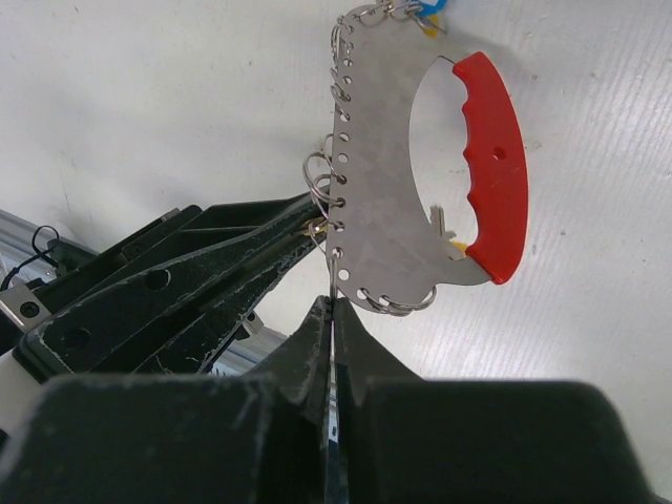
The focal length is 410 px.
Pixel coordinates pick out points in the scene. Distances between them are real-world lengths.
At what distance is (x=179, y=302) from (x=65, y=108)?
401 mm

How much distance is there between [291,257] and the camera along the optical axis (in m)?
0.170

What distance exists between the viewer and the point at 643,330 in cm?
26.6

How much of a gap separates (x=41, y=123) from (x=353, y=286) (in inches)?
19.23

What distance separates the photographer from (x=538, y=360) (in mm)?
310

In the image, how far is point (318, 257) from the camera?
14.30 inches

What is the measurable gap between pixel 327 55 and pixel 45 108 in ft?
1.174

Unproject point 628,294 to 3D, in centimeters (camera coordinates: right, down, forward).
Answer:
(18.8, 2.6, 26.1)

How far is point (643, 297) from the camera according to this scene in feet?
0.847

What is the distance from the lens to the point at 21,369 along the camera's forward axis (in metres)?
0.149

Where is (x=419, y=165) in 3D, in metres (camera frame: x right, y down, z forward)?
(0.058, -0.063, 0.288)

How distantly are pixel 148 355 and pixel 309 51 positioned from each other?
0.232 metres

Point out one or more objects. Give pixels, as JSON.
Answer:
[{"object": "keyring", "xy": [313, 183]}]

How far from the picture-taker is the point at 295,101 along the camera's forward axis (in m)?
0.310

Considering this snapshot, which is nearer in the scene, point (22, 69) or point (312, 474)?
point (312, 474)

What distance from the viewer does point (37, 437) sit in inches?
1.23

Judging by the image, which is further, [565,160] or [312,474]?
[565,160]
